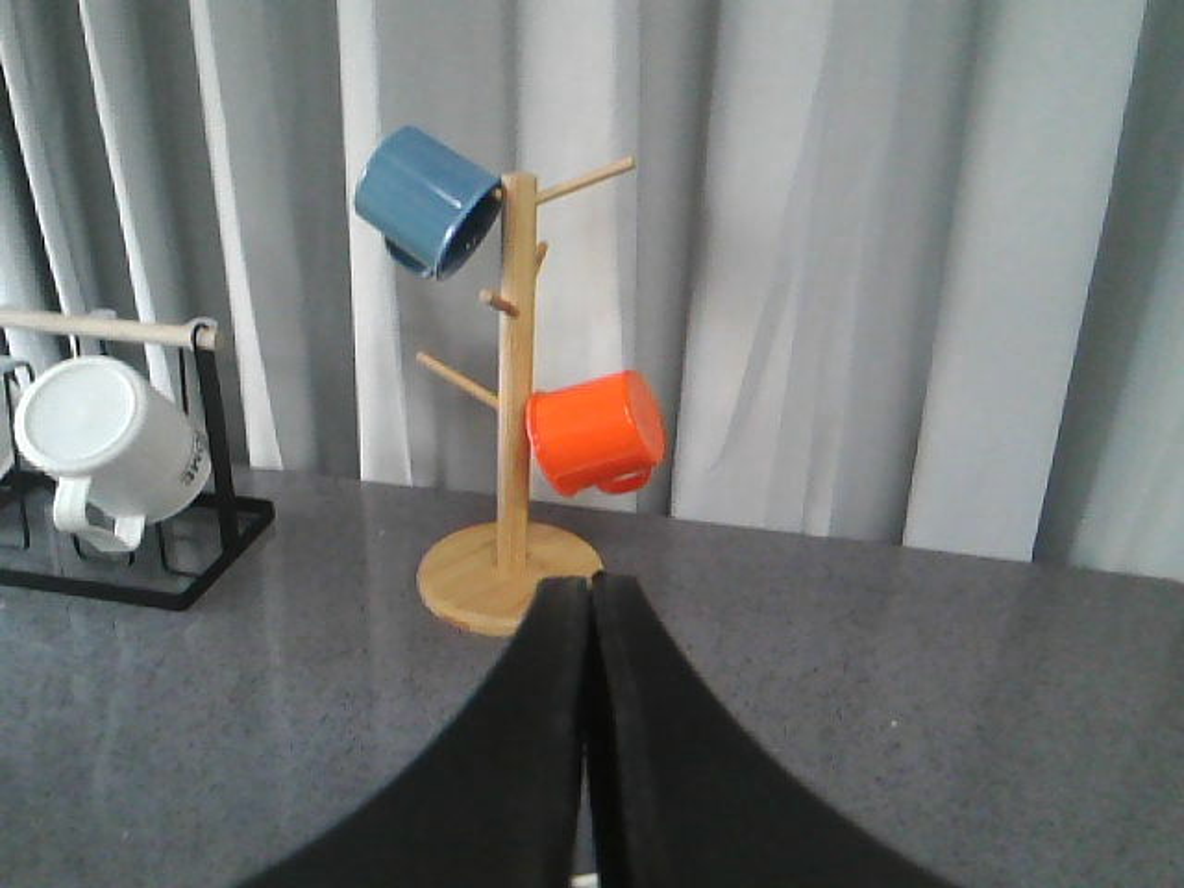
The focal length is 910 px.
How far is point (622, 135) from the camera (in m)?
0.641
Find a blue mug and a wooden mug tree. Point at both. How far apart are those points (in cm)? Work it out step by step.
Blue mug: pixel (430, 198), depth ≈ 53.4 cm
Wooden mug tree: pixel (483, 572), depth ≈ 64.8 cm
Difference in the image plane ≈ 23.8 cm
Depth difference = 64.8 − 53.4 = 11.4 cm
Distance = √(difference in the image plane² + depth difference²) = √(23.8² + 11.4²) = 26.4 cm
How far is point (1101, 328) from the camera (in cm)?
64.0
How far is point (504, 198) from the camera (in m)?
0.550
